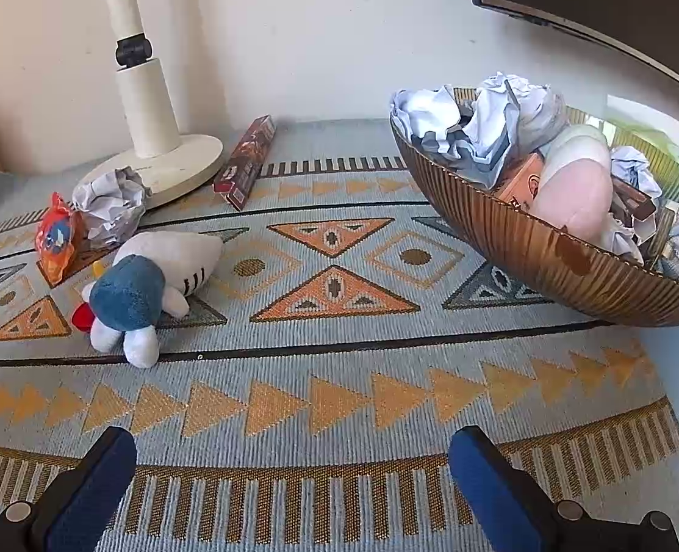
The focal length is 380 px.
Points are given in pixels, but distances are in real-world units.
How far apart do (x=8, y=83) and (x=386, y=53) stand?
0.471 m

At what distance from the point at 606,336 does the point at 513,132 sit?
12.2cm

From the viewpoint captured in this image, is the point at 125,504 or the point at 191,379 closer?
the point at 125,504

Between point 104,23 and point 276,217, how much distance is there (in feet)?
1.073

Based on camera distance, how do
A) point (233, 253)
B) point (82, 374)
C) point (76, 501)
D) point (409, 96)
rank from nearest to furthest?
1. point (76, 501)
2. point (82, 374)
3. point (409, 96)
4. point (233, 253)

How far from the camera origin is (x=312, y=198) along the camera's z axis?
280 millimetres

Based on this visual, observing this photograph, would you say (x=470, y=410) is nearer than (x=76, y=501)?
No

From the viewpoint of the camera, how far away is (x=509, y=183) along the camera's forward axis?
176mm

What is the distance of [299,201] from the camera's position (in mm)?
277

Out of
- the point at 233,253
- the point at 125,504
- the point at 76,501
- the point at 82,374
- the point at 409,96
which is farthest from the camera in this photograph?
the point at 233,253

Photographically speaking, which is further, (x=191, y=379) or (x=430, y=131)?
(x=430, y=131)

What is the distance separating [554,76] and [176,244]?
0.466 metres

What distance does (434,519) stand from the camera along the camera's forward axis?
4.37 inches

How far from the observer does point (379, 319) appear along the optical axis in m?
0.186

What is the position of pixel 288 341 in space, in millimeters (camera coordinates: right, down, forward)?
(-24, 31, 175)

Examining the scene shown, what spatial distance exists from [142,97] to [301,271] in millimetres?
247

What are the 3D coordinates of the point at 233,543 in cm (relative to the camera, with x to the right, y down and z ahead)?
(-3.4, 9.2, 10.3)

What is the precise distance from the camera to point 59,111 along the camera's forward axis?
34.4 centimetres

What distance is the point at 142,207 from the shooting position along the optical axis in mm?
232

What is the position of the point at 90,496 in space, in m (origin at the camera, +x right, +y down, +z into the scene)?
(-0.056, 0.049, 0.061)

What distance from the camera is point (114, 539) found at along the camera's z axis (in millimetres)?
97

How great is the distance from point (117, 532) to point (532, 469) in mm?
166

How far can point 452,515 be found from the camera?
11.1 centimetres
